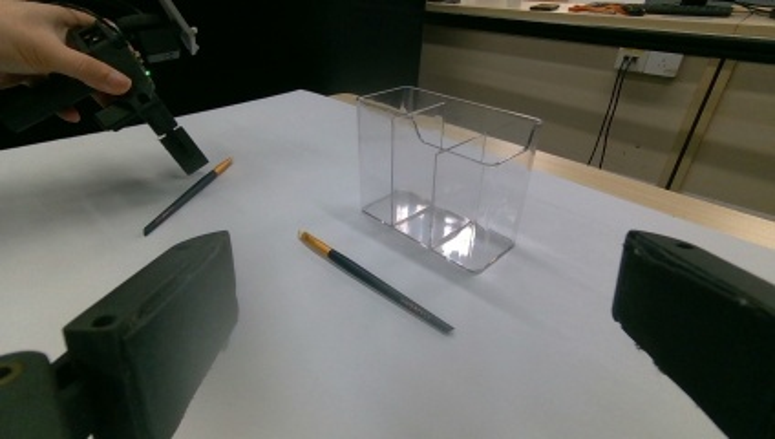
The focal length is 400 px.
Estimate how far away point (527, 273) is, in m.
0.28
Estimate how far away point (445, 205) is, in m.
0.28
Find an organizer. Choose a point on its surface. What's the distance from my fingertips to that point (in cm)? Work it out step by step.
Where the fingertips would meet: pixel (418, 242), depth ≈ 11.2 cm
Organizer: pixel (459, 214), depth ≈ 26.9 cm
Forward = object depth − fingertip depth = 26.9 − 11.2 = 15.7 cm
Right of the fingertips ≈ 4.0 cm
Down from the fingertips ≈ -0.9 cm
Straight-line distance = √(forward² + right² + down²) = √(15.7² + 4.0² + (-0.9)²) = 16.2 cm
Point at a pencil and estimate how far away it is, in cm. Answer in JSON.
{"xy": [318, 246], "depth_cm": 30.2}
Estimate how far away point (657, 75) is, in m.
1.20
